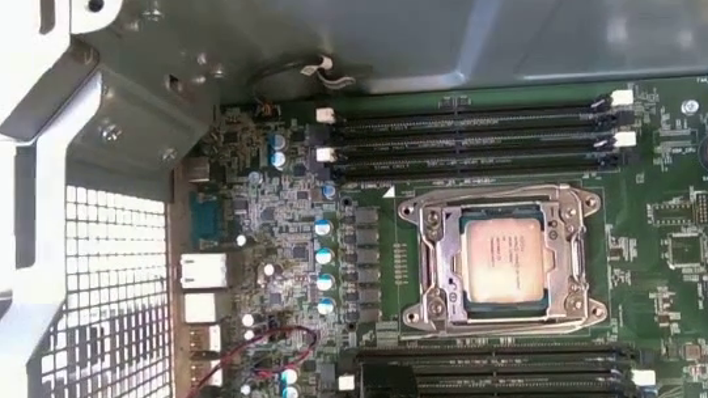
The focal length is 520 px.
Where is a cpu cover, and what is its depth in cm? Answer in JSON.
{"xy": [437, 261], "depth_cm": 26.6}
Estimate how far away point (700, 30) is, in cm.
21.2
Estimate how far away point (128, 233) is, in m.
0.215
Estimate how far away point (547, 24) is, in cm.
20.0
